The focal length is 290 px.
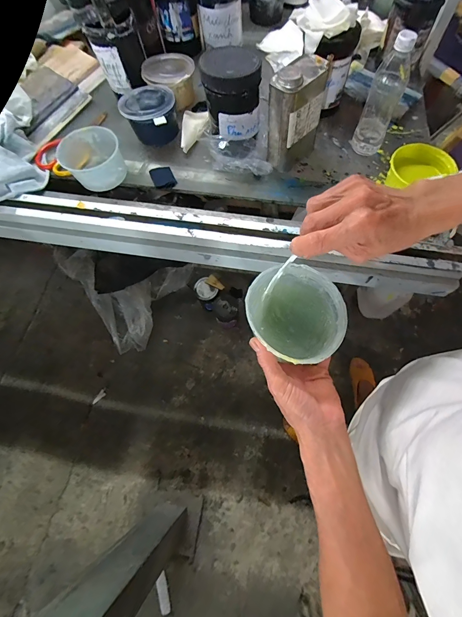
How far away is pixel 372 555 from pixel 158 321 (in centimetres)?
109.5

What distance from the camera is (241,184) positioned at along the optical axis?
0.575 m

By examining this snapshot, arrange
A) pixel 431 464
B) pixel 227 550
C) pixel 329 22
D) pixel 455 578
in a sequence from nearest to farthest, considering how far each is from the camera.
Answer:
pixel 455 578 → pixel 431 464 → pixel 329 22 → pixel 227 550

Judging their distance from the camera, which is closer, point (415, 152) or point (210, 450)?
point (415, 152)

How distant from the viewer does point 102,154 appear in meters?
0.609

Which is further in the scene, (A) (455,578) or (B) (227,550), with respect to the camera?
(B) (227,550)

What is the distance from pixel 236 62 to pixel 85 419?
1.207 m

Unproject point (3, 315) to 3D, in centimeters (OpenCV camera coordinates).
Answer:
(-89.8, 1.5, 126.4)

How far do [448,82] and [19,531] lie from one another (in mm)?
1922

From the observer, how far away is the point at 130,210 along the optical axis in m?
0.540

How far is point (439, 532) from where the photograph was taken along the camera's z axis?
0.185 meters

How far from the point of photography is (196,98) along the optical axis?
0.642m

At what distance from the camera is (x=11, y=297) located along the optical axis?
1.339 meters

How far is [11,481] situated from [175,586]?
626 millimetres

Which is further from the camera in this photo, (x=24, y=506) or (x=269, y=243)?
(x=24, y=506)

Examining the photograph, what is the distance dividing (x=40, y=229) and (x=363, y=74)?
78.4 cm

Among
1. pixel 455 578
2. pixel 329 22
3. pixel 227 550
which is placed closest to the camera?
pixel 455 578

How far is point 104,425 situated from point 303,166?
1110 mm

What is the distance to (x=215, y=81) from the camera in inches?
17.98

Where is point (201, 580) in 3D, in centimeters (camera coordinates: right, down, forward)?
(-8.1, 82.5, 99.8)

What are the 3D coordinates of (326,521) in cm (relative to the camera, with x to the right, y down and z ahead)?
(9.5, 20.4, 29.9)

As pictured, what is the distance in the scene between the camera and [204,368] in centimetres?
123.1

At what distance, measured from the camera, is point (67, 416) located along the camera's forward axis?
3.852 feet
